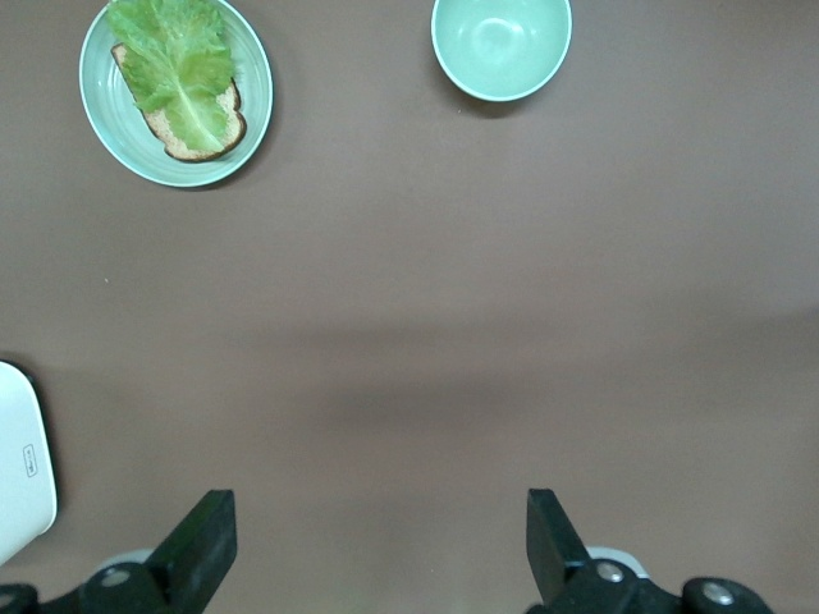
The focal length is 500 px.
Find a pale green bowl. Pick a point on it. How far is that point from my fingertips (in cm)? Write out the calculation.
Where the fingertips would meet: at (382, 499), depth ≈ 16.4 cm
Pale green bowl: at (499, 47), depth ≈ 51.4 cm
Ahead = object depth − fingertip depth = 51.4 − 16.4 = 35.0 cm
Right of the fingertips ≈ 10.0 cm
Down from the fingertips ≈ -33.8 cm
Distance = √(ahead² + right² + down²) = √(35.0² + 10.0² + (-33.8)²) = 49.7 cm
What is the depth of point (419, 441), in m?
0.611
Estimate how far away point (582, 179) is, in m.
0.550
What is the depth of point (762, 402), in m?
0.600
